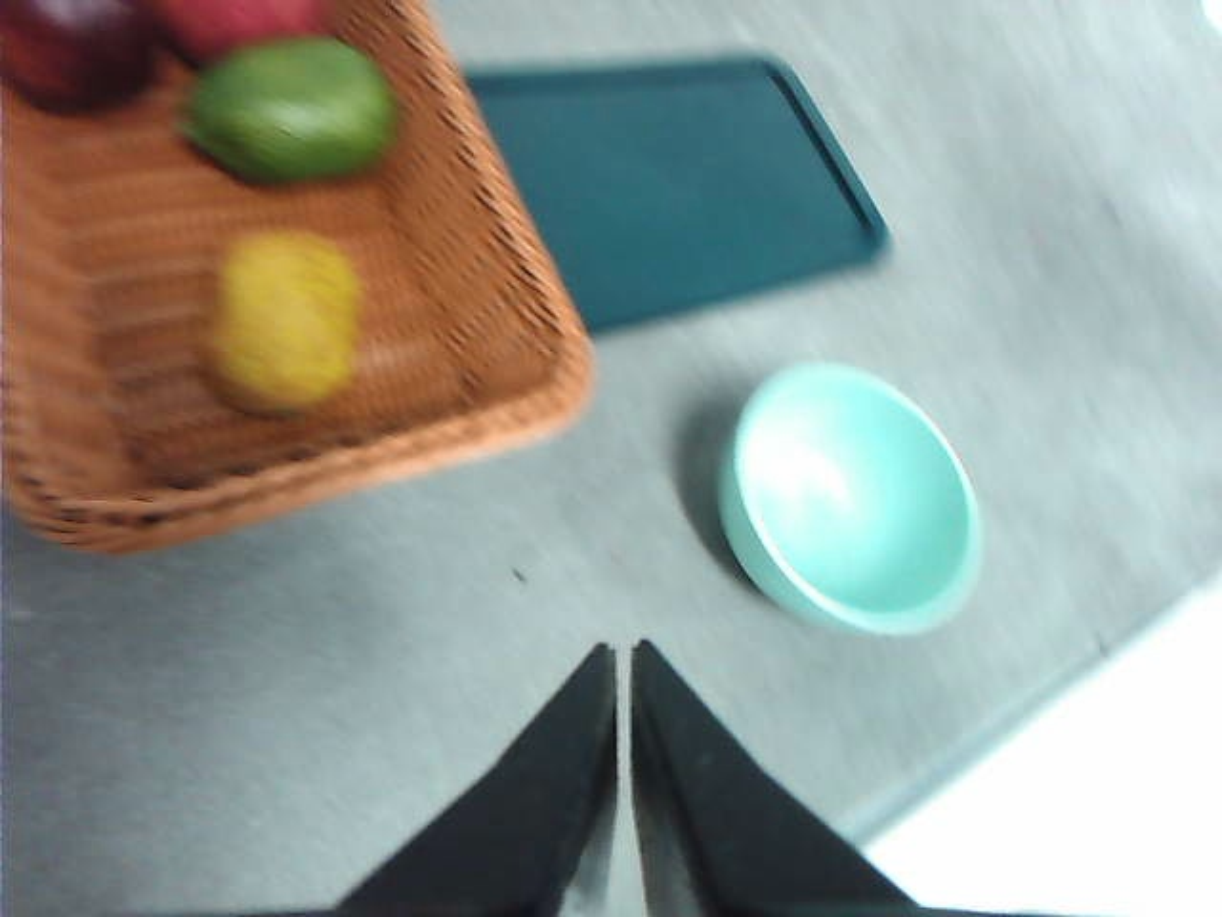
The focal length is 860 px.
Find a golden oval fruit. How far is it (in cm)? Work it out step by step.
Pixel: (283, 318)
Edges: (281, 406), (289, 229)
Size in pixels = √((289 − 281)² + (406 − 229)²) = 177 px
Real size ≈ 6.5 cm
Depth = focal length × real size ÷ size in pixels = 860 × 6.5 ÷ 177 = 31.6 cm
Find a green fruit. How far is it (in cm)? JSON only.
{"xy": [293, 107], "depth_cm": 33.8}
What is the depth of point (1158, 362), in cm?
58.7
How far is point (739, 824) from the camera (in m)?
0.077
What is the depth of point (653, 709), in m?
0.099
